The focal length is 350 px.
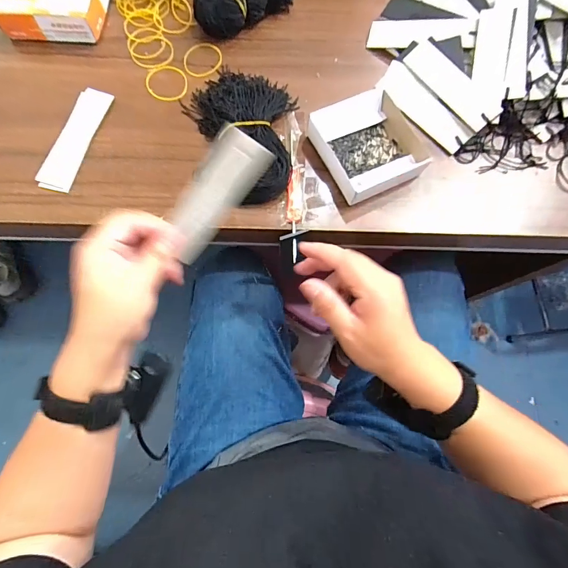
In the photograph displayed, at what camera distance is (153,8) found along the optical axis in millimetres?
442

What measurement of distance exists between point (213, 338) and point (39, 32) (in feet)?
1.371

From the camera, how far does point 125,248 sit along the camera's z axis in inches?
11.10

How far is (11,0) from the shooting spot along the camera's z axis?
1.309 ft

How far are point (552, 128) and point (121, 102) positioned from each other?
0.501 m

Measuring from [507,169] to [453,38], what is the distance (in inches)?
6.44

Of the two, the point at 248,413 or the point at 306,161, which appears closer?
the point at 306,161

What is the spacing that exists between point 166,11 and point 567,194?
20.93 inches

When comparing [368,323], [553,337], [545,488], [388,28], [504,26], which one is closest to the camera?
[368,323]

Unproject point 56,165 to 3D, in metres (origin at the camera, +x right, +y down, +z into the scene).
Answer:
(-0.243, -0.127, 0.374)

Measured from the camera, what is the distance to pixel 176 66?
0.424 meters

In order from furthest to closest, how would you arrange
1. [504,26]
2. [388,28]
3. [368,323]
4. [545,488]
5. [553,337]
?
[553,337]
[388,28]
[504,26]
[545,488]
[368,323]

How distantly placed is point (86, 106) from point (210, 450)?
1.412 feet

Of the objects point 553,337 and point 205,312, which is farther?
point 553,337

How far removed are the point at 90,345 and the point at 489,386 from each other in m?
1.214

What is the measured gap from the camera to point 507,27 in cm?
38.2

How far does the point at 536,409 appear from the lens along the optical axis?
110.0cm

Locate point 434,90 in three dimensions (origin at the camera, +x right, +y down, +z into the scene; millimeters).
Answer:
(174, -223, 405)

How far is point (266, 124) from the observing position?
378 millimetres

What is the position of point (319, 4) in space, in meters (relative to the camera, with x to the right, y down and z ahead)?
(0.045, -0.358, 0.450)

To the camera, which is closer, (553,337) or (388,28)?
(388,28)

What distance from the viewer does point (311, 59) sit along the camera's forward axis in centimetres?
43.5

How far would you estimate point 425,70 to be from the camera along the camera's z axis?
40.9cm
